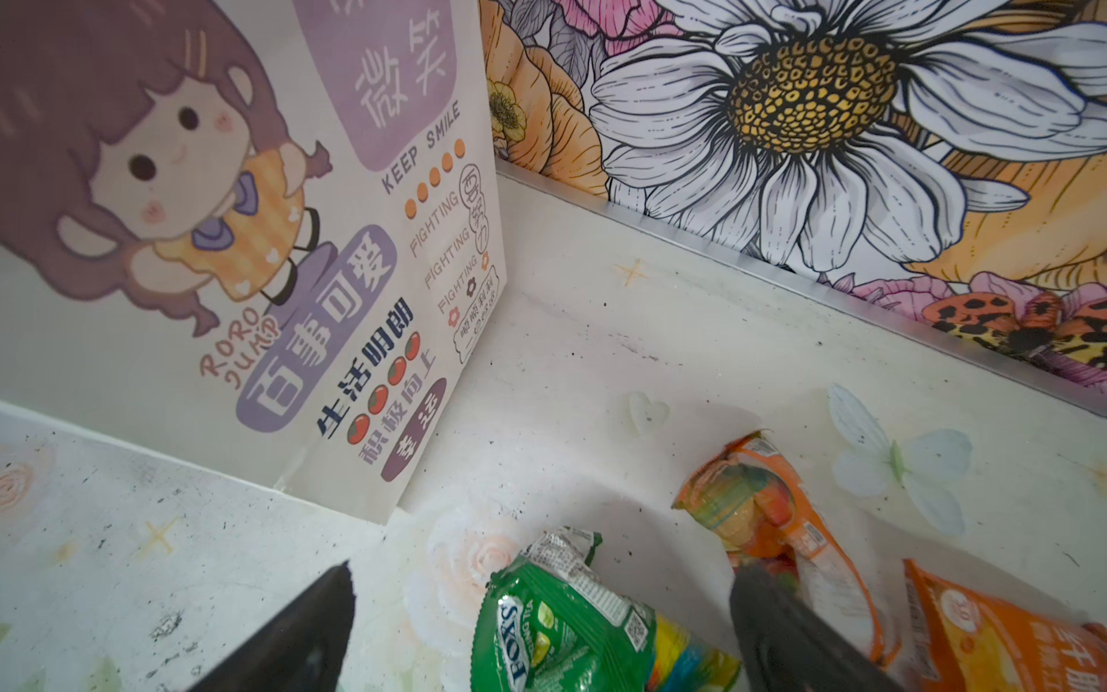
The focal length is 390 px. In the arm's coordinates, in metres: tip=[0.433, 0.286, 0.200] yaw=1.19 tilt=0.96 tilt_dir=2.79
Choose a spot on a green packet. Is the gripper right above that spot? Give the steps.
Green packet: pixel (563, 635)
Where the gripper would land: (546, 589)
Error right in the image ≈ 0.008 m
Error up in the image ≈ -0.020 m
Image right, in the arm's axes = (cos(yaw), sin(yaw)) = (cos(1.19), sin(1.19)) = (0.372, 0.928)
Image up, in the arm's axes = (-sin(yaw), cos(yaw)) = (-0.928, 0.372)
Move = error right × image right + error up × image up = 0.008 × (0.372, 0.928) + (-0.020) × (-0.928, 0.372) = (0.022, 0.000) m
Target = tip + move = (0.433, 0.286) + (0.022, 0.000) = (0.455, 0.286) m
Distance to move = √(0.022² + 0.000²) = 0.022 m
Lined up (within 0.02 m)? 0.022 ≥ 0.02, so no
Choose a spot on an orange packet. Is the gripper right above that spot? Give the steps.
Orange packet: pixel (986, 645)
Where the gripper would land: (546, 589)
Error right in the image ≈ 0.238 m
Error up in the image ≈ -0.026 m
Image right, in the arm's axes = (cos(yaw), sin(yaw)) = (cos(1.19), sin(1.19)) = (0.372, 0.928)
Image up, in the arm's axes = (-sin(yaw), cos(yaw)) = (-0.928, 0.372)
Move = error right × image right + error up × image up = 0.238 × (0.372, 0.928) + (-0.026) × (-0.928, 0.372) = (0.113, 0.211) m
Target = tip + move = (0.433, 0.286) + (0.113, 0.211) = (0.546, 0.497) m
Distance to move = √(0.113² + 0.211²) = 0.239 m
Lined up (within 0.02 m)? 0.239 ≥ 0.02, so no
